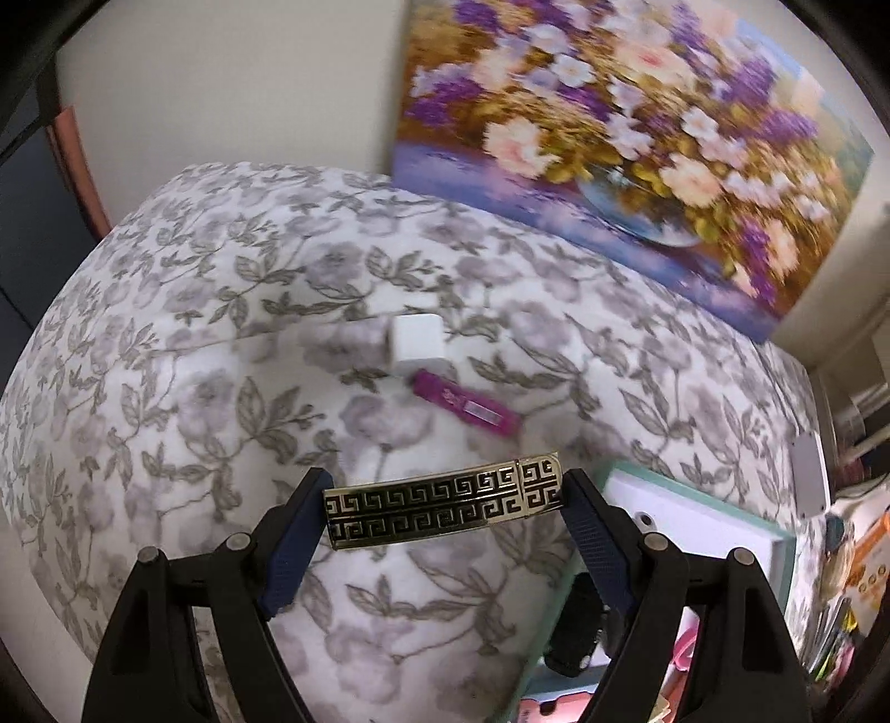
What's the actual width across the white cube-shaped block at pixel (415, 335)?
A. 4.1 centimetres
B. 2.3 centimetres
A
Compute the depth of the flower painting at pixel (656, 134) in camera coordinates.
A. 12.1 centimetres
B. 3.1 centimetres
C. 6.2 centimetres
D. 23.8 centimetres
D
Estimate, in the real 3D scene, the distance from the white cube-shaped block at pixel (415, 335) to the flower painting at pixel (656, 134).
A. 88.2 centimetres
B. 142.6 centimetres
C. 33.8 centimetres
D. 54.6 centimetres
C
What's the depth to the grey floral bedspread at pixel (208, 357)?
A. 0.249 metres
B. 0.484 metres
A
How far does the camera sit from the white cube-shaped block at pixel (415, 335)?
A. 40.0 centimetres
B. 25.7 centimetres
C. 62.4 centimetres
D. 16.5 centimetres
B
